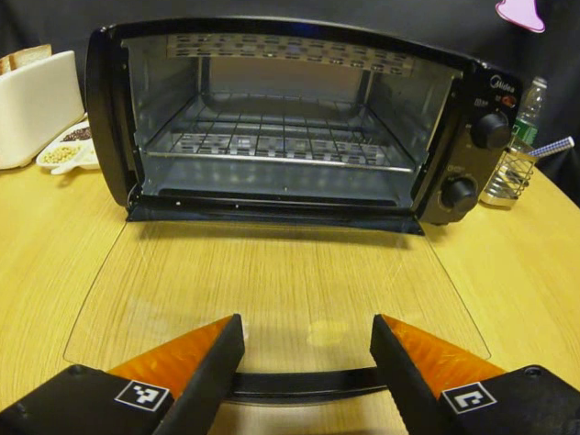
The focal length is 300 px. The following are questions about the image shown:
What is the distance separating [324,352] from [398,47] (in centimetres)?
22.9

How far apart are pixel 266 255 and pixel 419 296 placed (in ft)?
0.426

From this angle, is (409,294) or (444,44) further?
(444,44)

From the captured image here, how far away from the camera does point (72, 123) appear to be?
14.72 inches

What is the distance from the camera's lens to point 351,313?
0.197 metres

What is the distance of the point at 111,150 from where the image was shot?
0.186 meters

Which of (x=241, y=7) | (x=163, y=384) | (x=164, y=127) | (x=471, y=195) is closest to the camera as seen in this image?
(x=163, y=384)

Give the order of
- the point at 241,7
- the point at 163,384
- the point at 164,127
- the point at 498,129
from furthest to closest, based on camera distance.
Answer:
the point at 241,7 → the point at 164,127 → the point at 498,129 → the point at 163,384

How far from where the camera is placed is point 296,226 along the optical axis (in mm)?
268

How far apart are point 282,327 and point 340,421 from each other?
0.083 metres

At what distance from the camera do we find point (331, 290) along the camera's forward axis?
8.40 inches

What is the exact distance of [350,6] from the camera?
1.374 feet

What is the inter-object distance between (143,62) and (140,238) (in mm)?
163

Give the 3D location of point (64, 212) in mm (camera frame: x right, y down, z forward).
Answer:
(-240, -3, 243)

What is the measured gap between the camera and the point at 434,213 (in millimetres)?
234

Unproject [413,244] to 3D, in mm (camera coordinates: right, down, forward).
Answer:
(116, 30, 258)

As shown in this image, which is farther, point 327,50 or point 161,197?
point 161,197

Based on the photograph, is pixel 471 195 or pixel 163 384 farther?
pixel 471 195

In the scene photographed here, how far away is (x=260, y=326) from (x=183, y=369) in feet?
0.302

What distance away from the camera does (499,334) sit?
17.4cm

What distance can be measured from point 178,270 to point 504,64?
2.586 feet

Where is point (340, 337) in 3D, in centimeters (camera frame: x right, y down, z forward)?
(3.3, 9.3, 18.2)

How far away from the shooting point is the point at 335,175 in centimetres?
25.3
